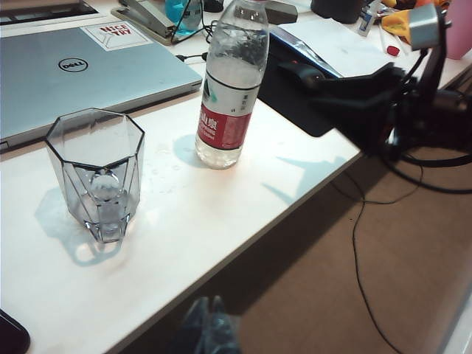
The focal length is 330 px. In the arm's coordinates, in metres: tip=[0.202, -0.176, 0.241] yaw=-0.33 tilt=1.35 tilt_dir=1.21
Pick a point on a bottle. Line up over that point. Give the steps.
Bottle: pixel (237, 59)
Where the gripper would land: below the picture
Error right in the picture ≈ 0.007 m
Error up in the picture ≈ 0.273 m
Picture right, in the arm's axes = (cos(yaw), sin(yaw)) = (cos(-0.33), sin(-0.33)) = (0.946, -0.324)
Picture up, in the arm's axes = (-sin(yaw), cos(yaw)) = (0.324, 0.946)
Move = error right * picture right + error up * picture up = 0.007 * (0.946, -0.324) + 0.273 * (0.324, 0.946) = (0.095, 0.256) m
Target = tip + move = (0.202, -0.176) + (0.095, 0.256) = (0.297, 0.080) m
Distance to move = sqrt(0.095^2 + 0.256^2) = 0.273 m
Already lined up (within 0.02 m)? 0.273 >= 0.02, so no
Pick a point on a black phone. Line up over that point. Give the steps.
Black phone: pixel (13, 335)
Where the gripper would land: below the picture
Error right in the picture ≈ -0.137 m
Error up in the picture ≈ 0.063 m
Picture right, in the arm's axes = (cos(yaw), sin(yaw)) = (cos(-0.33), sin(-0.33)) = (0.946, -0.324)
Picture up, in the arm's axes = (-sin(yaw), cos(yaw)) = (0.324, 0.946)
Move = error right * picture right + error up * picture up = -0.137 * (0.946, -0.324) + 0.063 * (0.324, 0.946) = (-0.109, 0.104) m
Target = tip + move = (0.202, -0.176) + (-0.109, 0.104) = (0.093, -0.072) m
Distance to move = sqrt((-0.109)^2 + 0.104^2) = 0.151 m
Already lined up (within 0.02 m)? 0.151 >= 0.02, so no
